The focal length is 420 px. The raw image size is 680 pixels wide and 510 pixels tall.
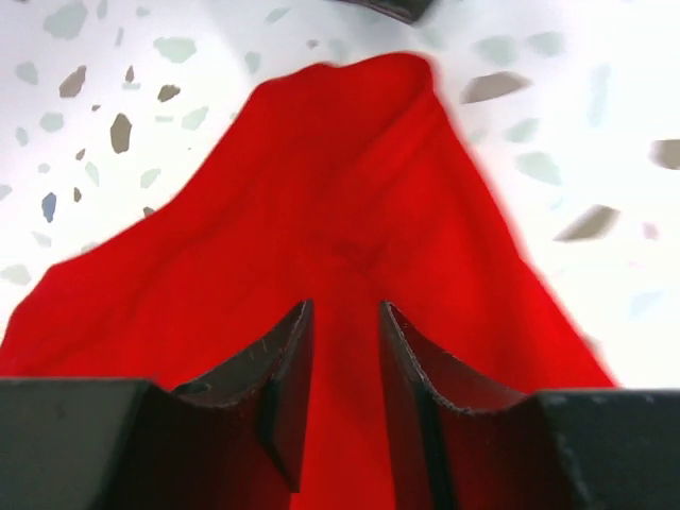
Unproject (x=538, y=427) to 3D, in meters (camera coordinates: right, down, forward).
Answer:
(0.015, 0.014, 0.034)

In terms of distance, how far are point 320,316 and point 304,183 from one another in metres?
0.062

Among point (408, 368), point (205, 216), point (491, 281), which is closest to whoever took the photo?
point (408, 368)

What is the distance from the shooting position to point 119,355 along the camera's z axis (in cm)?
20.4

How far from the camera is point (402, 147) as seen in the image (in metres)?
0.188

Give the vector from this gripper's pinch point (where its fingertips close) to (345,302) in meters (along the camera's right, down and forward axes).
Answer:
(0.000, 0.000, 0.039)

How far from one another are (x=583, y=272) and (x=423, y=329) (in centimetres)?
7.2

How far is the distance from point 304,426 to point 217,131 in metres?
0.153

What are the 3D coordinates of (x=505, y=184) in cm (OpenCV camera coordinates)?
(6.9, -3.4, 18.3)

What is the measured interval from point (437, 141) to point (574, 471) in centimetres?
17.3

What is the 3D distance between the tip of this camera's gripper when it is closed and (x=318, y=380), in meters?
0.054

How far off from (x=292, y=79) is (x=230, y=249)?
0.086m

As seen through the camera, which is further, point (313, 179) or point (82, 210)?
point (82, 210)

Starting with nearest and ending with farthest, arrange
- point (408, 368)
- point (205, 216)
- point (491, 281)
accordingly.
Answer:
point (408, 368), point (491, 281), point (205, 216)

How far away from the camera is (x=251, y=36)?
0.209m

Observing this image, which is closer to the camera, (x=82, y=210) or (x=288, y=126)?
(x=288, y=126)

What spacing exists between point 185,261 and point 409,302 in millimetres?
108

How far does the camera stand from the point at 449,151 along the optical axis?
185 millimetres

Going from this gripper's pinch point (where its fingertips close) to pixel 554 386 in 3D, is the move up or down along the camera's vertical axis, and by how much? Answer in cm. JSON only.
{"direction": "down", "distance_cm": 3.4}

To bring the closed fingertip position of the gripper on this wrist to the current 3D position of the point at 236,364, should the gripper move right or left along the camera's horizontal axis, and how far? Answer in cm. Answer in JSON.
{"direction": "left", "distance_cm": 2.3}

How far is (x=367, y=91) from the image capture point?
0.629ft

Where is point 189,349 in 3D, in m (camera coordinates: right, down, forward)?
(-0.076, 0.042, 0.199)

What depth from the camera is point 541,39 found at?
18.4 cm

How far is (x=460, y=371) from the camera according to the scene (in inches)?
3.37

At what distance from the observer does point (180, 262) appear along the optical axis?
0.201m

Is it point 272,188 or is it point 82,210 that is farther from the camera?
point 82,210

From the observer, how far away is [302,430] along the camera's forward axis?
11.8 cm
